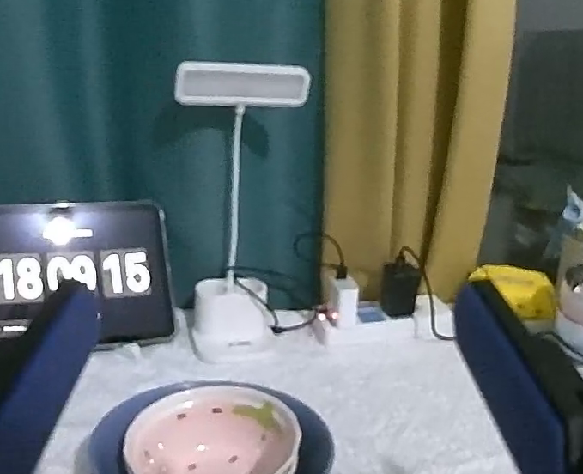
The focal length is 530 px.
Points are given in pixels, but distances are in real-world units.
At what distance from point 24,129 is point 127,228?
186 mm

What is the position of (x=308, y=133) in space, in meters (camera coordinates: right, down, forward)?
(0.024, -0.141, 0.713)

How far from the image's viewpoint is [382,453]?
0.480 metres

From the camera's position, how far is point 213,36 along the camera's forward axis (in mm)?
601

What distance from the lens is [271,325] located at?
0.707 m

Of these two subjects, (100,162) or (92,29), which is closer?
(92,29)

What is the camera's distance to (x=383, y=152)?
25.66 inches

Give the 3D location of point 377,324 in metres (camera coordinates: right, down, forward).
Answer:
(0.113, 0.118, 0.690)

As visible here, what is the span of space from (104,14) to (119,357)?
1.413 feet

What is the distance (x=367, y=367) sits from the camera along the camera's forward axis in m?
0.634

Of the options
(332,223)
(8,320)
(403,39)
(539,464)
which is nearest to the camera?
(539,464)

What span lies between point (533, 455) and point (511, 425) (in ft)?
0.033

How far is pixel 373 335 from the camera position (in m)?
0.689

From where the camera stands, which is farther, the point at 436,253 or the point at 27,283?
the point at 436,253

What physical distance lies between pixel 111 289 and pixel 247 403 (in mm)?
299

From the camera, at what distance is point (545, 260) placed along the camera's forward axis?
79.7 centimetres

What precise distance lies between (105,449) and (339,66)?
51.5cm

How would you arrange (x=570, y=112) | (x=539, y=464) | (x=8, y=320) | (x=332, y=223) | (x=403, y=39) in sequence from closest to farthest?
(x=539, y=464) → (x=8, y=320) → (x=403, y=39) → (x=332, y=223) → (x=570, y=112)

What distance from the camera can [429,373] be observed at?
24.19 inches

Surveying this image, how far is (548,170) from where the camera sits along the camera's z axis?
1.056 meters

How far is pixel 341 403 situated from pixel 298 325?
0.576 ft

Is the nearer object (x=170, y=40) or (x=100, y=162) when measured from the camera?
(x=170, y=40)

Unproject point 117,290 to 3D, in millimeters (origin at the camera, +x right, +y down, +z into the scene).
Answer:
(-212, 70, 623)
